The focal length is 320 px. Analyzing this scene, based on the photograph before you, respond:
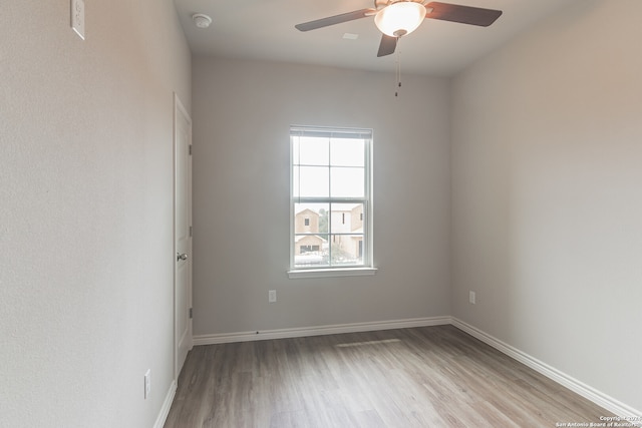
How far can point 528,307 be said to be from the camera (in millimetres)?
2709

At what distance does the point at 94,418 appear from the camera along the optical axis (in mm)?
1113

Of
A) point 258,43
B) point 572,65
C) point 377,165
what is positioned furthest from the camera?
point 377,165

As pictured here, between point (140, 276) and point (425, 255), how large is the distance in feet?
9.61

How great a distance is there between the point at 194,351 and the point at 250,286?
2.49 feet

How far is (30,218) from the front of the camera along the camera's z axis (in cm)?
79

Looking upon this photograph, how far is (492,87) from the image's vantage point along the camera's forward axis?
308 centimetres

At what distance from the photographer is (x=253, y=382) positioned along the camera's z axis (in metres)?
2.43

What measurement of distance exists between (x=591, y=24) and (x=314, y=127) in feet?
7.50

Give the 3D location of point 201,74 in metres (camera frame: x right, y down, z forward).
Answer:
(-1.16, -1.35, 3.07)

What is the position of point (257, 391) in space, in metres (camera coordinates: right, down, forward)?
(-0.46, 1.29, 2.31)

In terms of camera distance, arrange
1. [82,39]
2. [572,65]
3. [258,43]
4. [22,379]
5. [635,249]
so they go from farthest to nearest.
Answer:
[258,43] → [572,65] → [635,249] → [82,39] → [22,379]

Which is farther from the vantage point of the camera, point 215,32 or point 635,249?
point 215,32

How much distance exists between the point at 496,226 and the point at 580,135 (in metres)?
1.04

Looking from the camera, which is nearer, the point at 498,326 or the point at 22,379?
the point at 22,379

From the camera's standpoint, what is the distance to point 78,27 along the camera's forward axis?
1.00m

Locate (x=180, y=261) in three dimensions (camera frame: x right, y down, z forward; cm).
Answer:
(-117, 39, 263)

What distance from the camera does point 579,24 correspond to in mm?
2277

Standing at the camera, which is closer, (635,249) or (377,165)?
(635,249)

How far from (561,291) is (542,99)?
5.01ft

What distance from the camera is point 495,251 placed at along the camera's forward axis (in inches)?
121

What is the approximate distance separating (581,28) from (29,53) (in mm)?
3115

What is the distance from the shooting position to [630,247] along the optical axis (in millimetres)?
1986
